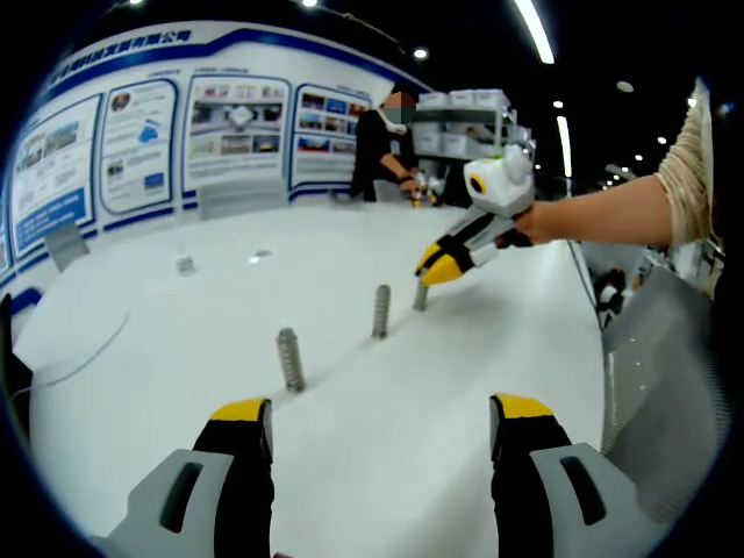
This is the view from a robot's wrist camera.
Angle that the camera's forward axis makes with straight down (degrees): 66
